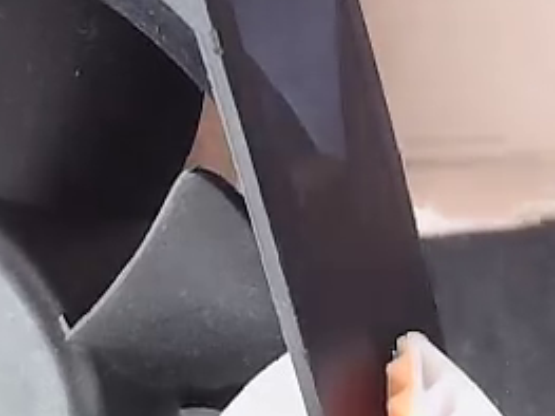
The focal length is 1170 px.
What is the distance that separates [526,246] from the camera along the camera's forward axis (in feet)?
0.98

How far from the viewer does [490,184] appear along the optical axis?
0.27 metres

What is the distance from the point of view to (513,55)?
29.1 centimetres

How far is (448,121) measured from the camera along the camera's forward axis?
0.30m

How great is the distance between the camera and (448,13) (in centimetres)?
29.7

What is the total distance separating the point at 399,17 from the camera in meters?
0.30

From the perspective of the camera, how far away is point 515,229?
300mm

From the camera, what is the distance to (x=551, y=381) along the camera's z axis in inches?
11.83

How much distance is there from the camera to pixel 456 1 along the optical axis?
0.970 ft
